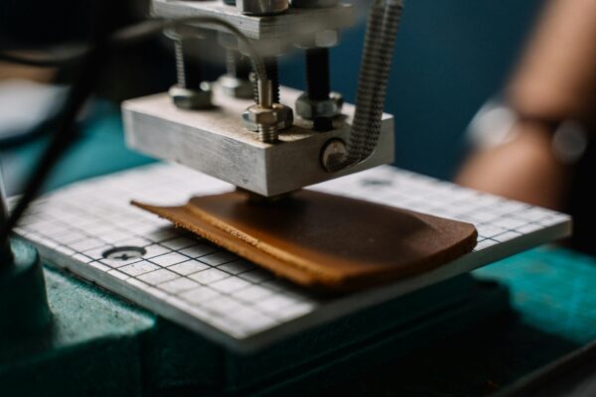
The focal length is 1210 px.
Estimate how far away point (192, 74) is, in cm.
48.6
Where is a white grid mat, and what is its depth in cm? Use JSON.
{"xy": [234, 279], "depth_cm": 41.7}
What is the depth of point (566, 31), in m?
0.581
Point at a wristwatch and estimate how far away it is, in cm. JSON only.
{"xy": [505, 132], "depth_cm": 61.4}
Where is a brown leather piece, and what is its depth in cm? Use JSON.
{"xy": [326, 238], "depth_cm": 42.5}
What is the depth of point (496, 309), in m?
0.488
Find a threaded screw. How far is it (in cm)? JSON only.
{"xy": [318, 82], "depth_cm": 45.0}
